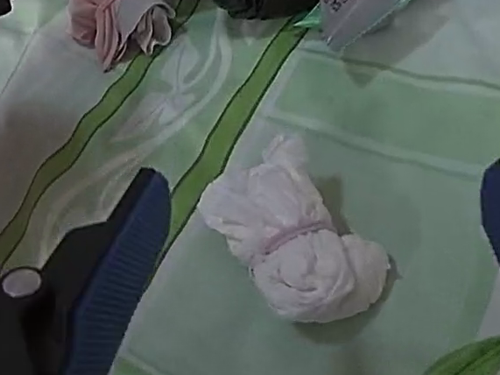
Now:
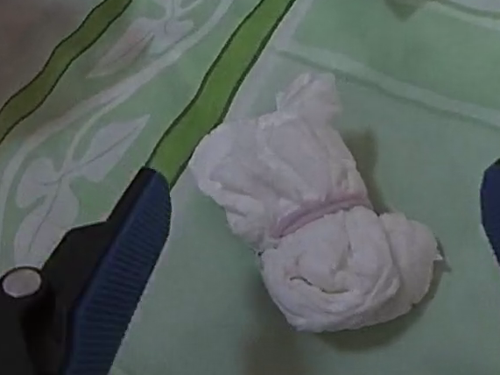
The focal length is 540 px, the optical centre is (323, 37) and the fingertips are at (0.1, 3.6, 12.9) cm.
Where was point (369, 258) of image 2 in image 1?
[330, 264]
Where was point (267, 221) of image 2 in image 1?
[257, 243]
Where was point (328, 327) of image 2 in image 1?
[302, 316]
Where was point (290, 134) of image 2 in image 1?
[272, 179]
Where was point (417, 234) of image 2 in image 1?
[369, 248]
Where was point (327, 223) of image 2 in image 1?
[300, 242]
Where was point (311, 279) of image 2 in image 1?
[289, 282]
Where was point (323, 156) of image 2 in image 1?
[296, 193]
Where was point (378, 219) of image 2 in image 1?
[339, 238]
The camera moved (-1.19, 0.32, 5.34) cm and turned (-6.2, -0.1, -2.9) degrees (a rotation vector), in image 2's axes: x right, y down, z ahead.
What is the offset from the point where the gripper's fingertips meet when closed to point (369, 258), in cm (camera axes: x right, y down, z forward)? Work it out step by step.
Match in image 1: (330, 264)
Lens distortion: significant, but it mostly cancels in the depth
Without the rotation = (330, 264) rotated by (6.2, 0.1, 2.9) degrees = (321, 198)
Parallax in y = 198 − 258 = -60 px
Pixels from centre = 198 − 37 = 161 px
Depth = (focal length × move down − pixels from centre × move ahead) ÷ parallax = (540 × 0.32 − 161 × 5.34) ÷ (-60) = (172.8 − 859.74) ÷ (-60) = -686.94 ÷ (-60) = 11.4 cm
Right of the camera ≈ 1.0 cm
Down from the camera ≈ 5.0 cm
Offset = (right, down, depth) − fingertips = (1.0, 5.0, 11.4) − (0.1, 3.6, 12.9) = (0.9, 1.4, -1.5) cm
Would the fingertips close on that exact spot? yes
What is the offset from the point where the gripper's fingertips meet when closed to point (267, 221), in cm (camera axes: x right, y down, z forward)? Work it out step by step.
Match in image 1: (257, 243)
Lens distortion: too large to triangulate
Estimated depth ≈ 14.1 cm
Right of the camera ≈ -1.5 cm
Down from the camera ≈ 5.0 cm
Offset = (right, down, depth) − fingertips = (-1.5, 5.0, 14.1) − (0.1, 3.6, 12.9) = (-1.6, 1.4, 1.2) cm
Would the fingertips close on that exact spot? maybe
